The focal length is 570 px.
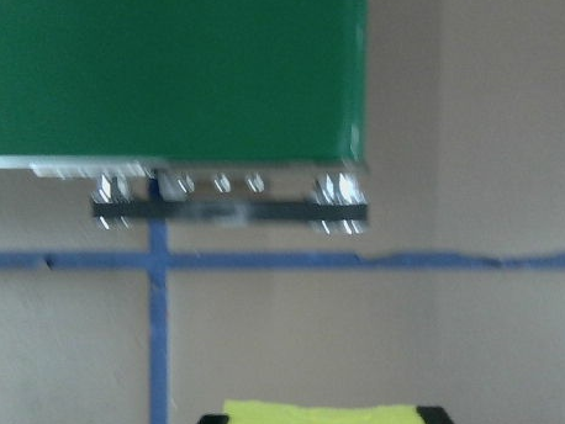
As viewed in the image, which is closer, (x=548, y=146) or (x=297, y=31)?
(x=297, y=31)

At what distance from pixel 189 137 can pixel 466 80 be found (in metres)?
0.152

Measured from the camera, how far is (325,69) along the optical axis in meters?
0.236

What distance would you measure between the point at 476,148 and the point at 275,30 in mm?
131

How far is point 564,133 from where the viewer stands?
11.80 inches

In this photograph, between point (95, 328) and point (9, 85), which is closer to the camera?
point (9, 85)

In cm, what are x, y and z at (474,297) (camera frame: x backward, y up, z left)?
(-30.6, -4.6, -10.3)

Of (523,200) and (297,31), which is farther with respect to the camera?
(523,200)

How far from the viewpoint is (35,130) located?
0.748ft

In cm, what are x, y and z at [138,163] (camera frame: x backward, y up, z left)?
(-23.4, 2.0, 5.9)

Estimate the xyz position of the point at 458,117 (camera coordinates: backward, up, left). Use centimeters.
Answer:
(-29.9, 4.9, -9.1)

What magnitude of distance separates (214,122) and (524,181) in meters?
0.171

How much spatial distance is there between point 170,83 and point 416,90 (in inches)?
5.20

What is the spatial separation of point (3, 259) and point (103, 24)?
0.151 m

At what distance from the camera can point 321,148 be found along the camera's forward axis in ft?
0.785

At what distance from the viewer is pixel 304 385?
1.021 ft

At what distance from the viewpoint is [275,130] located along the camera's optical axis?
23.7 centimetres

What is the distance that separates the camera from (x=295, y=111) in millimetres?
236

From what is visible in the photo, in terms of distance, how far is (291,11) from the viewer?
0.233m

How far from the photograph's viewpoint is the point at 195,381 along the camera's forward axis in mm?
312

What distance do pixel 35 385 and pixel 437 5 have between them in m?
0.295
